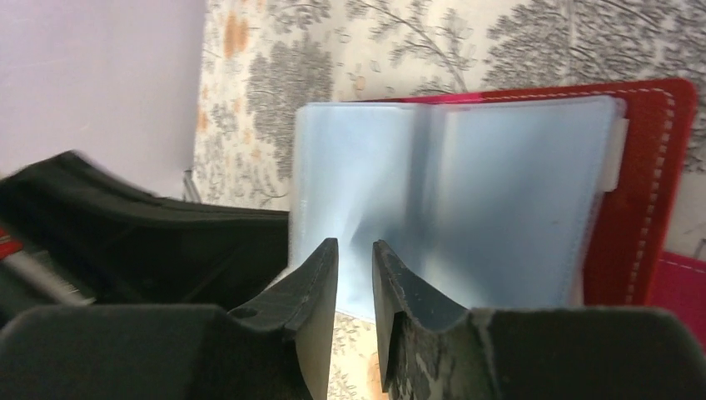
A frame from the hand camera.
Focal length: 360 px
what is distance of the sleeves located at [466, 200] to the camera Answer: about 12.9 cm
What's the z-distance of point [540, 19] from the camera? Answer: about 11.4 cm
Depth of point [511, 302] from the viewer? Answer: about 11.7 cm
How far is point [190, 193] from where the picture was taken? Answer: about 56.0 cm
